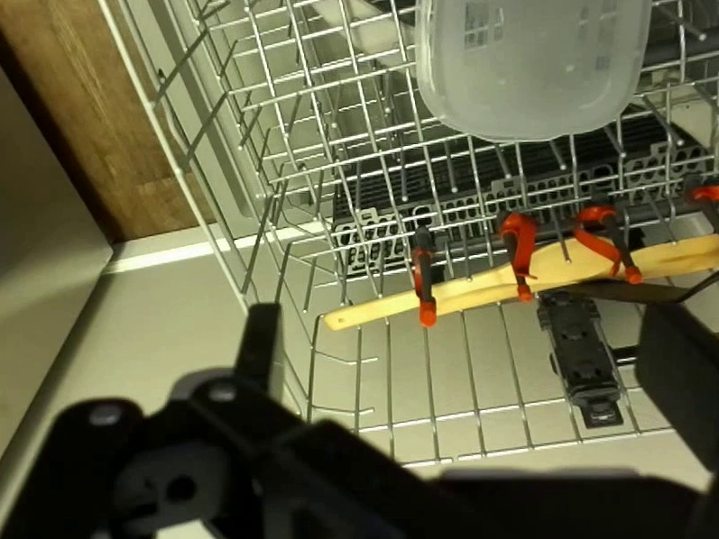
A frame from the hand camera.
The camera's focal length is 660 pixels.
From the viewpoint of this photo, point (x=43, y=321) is 104.5 cm away.
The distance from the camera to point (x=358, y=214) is 69.9 cm.
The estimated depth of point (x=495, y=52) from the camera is 45.0 cm.
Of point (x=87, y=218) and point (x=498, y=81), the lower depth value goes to point (x=498, y=81).
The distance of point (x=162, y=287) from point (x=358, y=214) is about 57.8 cm.
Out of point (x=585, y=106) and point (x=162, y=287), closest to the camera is point (x=585, y=106).
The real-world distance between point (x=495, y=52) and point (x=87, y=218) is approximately 99.3 cm.
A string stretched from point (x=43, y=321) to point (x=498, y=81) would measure 86.5 cm.
